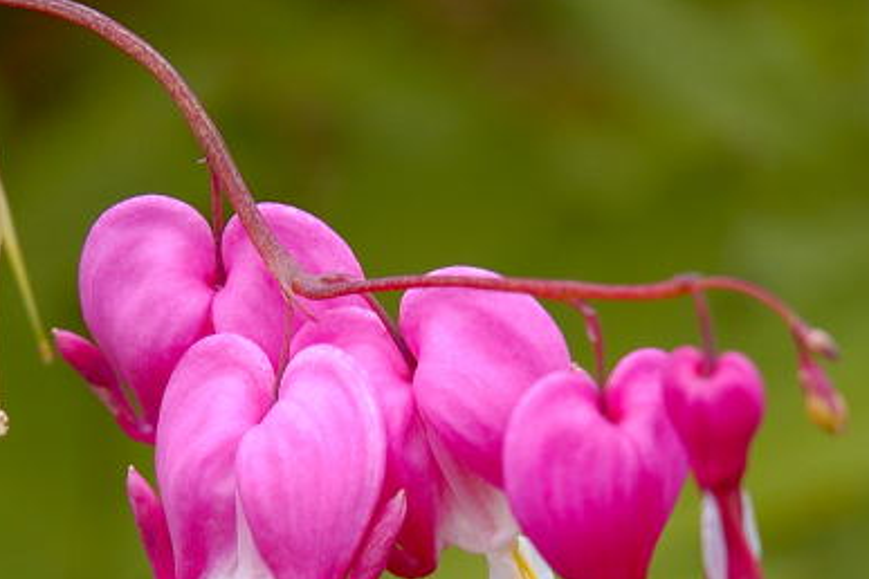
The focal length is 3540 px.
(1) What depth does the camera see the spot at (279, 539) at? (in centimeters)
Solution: It's about 25.8 cm away.
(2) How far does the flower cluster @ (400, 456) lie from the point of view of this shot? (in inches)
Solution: I'd estimate 10.5 in.
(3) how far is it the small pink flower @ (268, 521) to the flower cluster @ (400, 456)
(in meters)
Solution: Best guess: 0.014 m.
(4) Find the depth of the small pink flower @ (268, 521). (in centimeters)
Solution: The depth is 25.8 cm.
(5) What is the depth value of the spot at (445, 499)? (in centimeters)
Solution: 27.3 cm from the camera.
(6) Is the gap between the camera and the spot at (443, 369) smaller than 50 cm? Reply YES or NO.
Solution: YES
